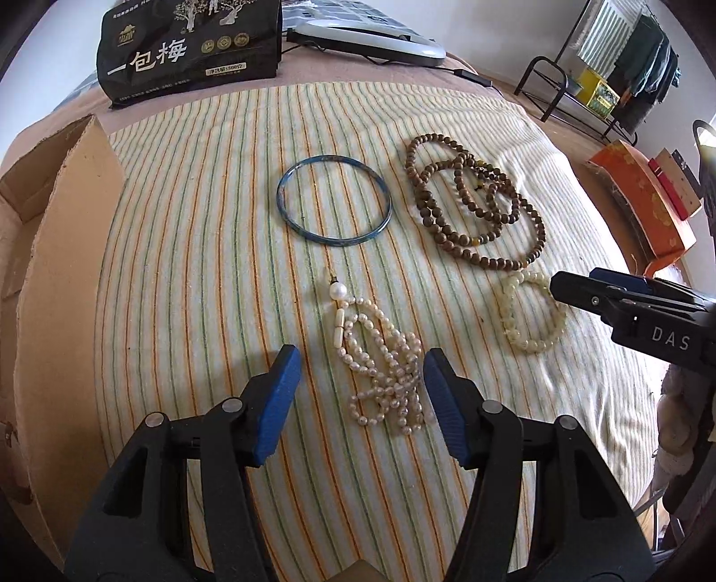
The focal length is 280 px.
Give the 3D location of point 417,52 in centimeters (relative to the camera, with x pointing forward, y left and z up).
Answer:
(28.0, -8.1, 32.0)

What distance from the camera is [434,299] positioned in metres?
0.143

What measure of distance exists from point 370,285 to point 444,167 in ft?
0.387

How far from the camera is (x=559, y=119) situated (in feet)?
4.019

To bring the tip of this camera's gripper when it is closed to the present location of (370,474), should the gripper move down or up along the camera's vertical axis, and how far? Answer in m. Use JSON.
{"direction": "down", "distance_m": 0.050}

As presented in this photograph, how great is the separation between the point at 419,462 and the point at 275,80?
34.8cm

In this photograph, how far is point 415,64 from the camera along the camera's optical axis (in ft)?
0.984

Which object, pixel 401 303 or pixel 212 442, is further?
pixel 401 303

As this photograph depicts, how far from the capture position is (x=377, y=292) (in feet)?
0.457

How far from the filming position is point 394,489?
3.86 inches

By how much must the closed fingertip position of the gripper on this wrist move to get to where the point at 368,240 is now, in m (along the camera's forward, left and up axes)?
(0.021, -0.005, 0.057)

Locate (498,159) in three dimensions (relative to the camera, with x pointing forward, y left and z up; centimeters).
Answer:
(21.4, -12.8, 11.3)

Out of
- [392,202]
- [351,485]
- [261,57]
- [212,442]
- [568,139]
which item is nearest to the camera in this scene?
[212,442]

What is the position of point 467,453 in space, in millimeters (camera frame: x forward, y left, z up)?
(60, -29, -46)

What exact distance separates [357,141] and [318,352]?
151 mm

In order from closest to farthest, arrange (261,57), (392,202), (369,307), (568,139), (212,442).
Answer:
(212,442) → (369,307) → (392,202) → (261,57) → (568,139)

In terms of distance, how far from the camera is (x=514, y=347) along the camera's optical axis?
0.139 metres

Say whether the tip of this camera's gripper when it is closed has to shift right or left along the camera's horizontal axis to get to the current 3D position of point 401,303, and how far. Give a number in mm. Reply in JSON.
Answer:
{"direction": "right", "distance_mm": 22}

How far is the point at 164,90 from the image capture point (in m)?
0.200

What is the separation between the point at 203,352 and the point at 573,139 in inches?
83.04

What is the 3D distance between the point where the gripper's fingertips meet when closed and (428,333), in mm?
36

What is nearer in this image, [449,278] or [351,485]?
[351,485]

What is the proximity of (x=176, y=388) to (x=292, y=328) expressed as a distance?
6.5cm

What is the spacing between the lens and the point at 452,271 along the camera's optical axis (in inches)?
6.02

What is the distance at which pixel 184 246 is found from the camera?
0.129 meters

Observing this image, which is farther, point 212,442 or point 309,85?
point 309,85

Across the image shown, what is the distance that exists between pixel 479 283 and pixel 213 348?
0.147 metres
